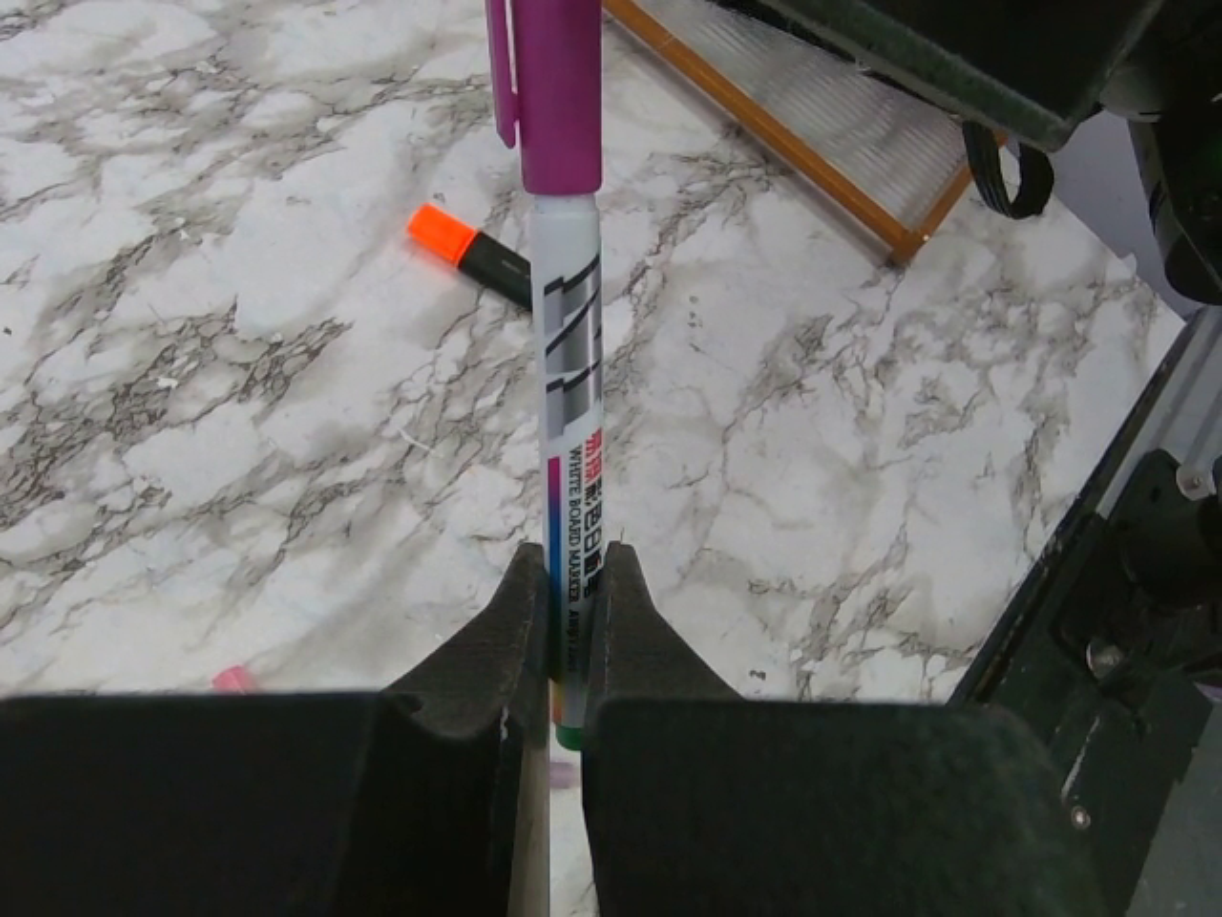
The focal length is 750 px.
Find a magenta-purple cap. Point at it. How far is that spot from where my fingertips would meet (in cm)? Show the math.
Where the fingertips would meet: at (583, 563), depth ≈ 14.9 cm
Magenta-purple cap: at (554, 109), depth ≈ 9.3 cm
Ahead = object depth − fingertip depth = 9.3 − 14.9 = -5.6 cm
Right of the fingertips ≈ -0.1 cm
Down from the fingertips ≈ -6.4 cm
Total distance = √(ahead² + right² + down²) = √((-5.6)² + (-0.1)² + (-6.4)²) = 8.5 cm
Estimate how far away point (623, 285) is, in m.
0.464
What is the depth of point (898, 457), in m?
0.480
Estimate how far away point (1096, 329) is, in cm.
59.1
